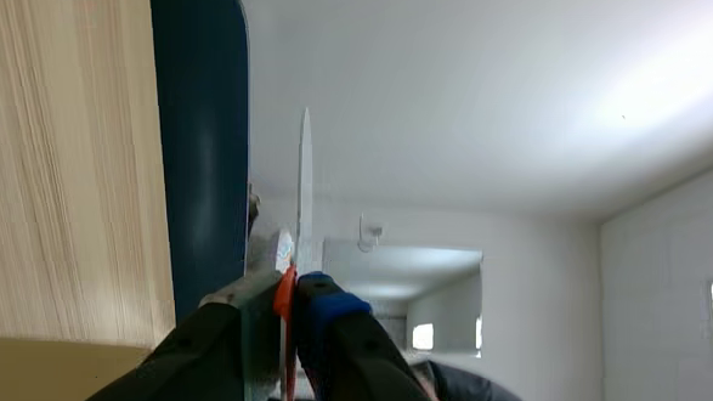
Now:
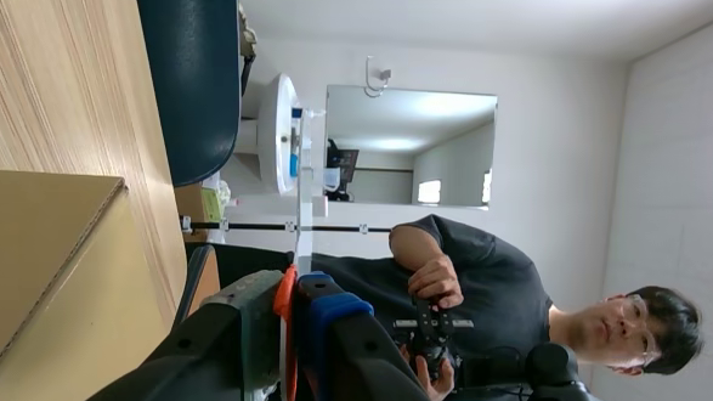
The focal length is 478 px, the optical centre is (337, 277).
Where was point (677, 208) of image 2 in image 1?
[666, 355]
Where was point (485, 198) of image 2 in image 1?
[478, 344]
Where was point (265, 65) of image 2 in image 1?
[267, 221]
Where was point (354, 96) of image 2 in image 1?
[348, 250]
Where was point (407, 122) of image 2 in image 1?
[399, 272]
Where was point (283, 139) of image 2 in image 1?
hidden
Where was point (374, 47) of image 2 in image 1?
[368, 207]
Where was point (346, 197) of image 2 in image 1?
hidden
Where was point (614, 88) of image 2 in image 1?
[589, 244]
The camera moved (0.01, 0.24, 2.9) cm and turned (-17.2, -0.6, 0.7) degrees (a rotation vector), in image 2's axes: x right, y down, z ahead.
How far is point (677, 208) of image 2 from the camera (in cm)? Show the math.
Match in image 1: (666, 355)
Lens distortion: small
With the camera's turn undone = (666, 355) rotated by (17.2, 0.6, -0.7) degrees = (673, 206)
Shift in x = 673 - 677 = -4 px, too small to triangulate
Depth by eye: about 220.8 cm
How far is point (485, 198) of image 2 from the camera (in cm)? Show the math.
Match in image 1: (478, 344)
Lens distortion: small
With the camera's turn undone = (478, 344) rotated by (17.2, 0.6, -0.7) degrees = (484, 198)
Shift in x = 484 - 485 = -1 px, too small to triangulate
Depth by eye: about 271.4 cm
